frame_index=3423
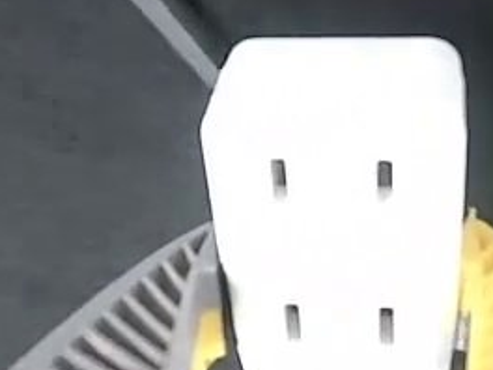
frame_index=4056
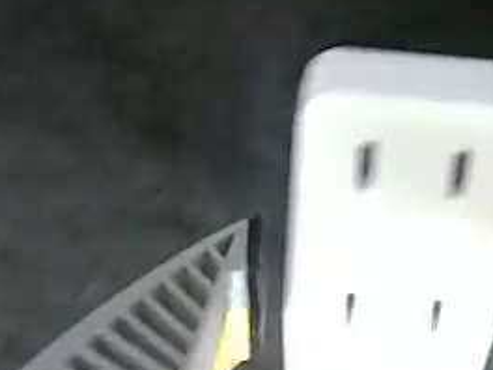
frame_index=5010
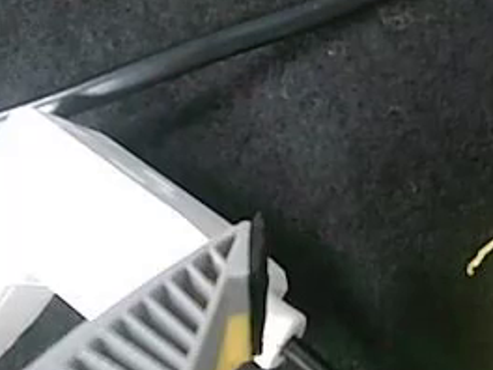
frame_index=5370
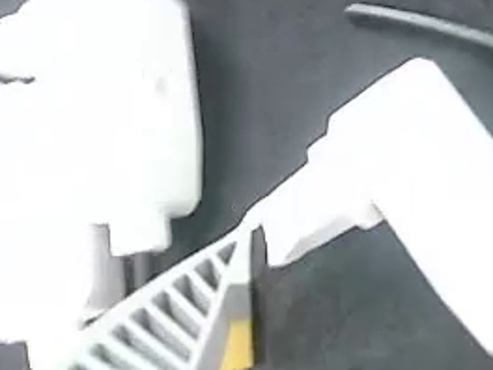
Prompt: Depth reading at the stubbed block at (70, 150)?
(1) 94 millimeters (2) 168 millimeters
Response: 2

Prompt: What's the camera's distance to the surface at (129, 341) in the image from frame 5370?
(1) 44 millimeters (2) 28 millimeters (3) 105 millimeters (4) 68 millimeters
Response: 3

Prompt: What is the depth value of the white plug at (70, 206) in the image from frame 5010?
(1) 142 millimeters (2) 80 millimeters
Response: 1

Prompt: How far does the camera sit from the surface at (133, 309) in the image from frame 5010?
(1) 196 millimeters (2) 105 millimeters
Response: 2

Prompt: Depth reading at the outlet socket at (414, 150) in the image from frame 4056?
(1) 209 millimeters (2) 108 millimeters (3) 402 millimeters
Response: 2

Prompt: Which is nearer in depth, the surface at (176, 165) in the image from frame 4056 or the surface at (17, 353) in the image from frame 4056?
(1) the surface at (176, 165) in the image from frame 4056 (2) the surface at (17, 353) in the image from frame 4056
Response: 1

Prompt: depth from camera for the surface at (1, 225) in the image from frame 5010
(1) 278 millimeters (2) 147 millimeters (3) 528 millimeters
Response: 2

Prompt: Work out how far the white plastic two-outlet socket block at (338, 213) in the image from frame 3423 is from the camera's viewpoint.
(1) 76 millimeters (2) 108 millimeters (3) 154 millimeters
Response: 2

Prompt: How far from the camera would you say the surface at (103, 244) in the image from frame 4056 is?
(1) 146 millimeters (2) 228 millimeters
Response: 1

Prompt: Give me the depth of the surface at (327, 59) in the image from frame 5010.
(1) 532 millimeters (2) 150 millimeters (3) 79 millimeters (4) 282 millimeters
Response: 2

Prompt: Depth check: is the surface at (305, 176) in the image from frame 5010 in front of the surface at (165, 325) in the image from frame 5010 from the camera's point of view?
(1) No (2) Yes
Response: 1

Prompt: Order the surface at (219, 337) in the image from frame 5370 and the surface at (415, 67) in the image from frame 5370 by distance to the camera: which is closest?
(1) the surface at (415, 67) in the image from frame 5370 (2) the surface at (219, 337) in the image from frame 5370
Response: 2

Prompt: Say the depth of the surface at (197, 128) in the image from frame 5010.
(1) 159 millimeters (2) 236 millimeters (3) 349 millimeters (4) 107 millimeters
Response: 1

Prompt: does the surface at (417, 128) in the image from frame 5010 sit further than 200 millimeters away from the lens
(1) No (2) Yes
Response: 1

